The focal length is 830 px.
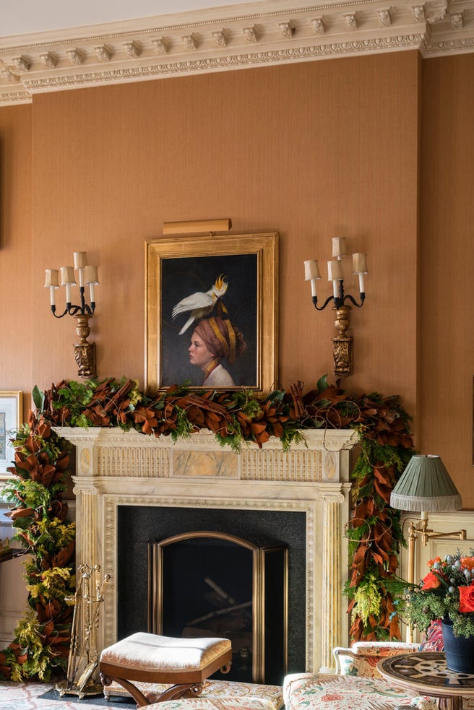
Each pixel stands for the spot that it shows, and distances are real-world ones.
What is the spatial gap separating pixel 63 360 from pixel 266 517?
181 centimetres

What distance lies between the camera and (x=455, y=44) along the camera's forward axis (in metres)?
5.25

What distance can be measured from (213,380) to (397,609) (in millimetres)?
1840

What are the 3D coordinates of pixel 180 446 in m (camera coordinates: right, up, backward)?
(-0.37, -0.60, -5.38)

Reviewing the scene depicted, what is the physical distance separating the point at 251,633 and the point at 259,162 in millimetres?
3031

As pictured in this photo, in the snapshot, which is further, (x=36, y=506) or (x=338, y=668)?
(x=36, y=506)

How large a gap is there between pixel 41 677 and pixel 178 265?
9.38 ft

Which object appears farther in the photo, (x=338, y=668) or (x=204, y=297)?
(x=204, y=297)

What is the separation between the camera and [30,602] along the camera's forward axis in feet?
18.1

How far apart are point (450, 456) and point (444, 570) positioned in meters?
2.16

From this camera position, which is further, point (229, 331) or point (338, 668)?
point (229, 331)

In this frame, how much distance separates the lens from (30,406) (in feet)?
20.1

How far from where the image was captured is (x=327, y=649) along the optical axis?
4961 mm

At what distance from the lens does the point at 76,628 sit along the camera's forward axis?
535cm

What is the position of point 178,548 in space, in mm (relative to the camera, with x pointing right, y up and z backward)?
(-386, -1285, -5427)

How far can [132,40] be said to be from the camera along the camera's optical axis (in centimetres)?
558

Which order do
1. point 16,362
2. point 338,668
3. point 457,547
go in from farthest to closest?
point 16,362 → point 457,547 → point 338,668

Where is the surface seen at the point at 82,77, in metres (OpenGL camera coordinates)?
(-1.05, 1.89, -5.84)

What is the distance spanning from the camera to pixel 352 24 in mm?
5156

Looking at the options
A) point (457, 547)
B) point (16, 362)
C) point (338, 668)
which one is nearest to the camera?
point (338, 668)

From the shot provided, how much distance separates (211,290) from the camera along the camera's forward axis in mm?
5434

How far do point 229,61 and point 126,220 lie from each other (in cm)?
122

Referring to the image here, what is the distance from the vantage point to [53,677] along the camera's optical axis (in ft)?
17.9
